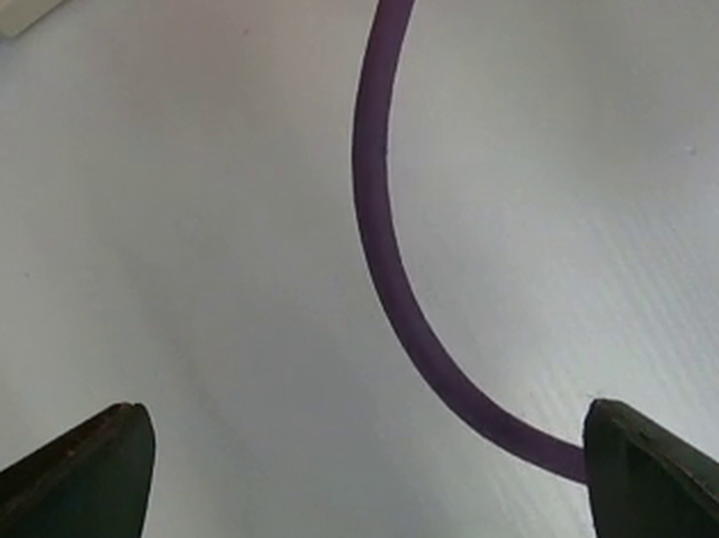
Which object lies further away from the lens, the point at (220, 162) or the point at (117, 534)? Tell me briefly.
The point at (220, 162) is further.
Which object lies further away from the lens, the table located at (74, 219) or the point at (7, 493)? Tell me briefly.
The table located at (74, 219) is further.
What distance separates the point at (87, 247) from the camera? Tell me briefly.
I'd estimate 37.1 cm.
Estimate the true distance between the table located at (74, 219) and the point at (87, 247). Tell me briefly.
Roughly 1.3 cm in a straight line.
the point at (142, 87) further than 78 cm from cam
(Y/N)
N.
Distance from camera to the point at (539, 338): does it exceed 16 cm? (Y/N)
Y.
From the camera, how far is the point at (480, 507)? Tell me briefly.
Close to 35.6 cm.
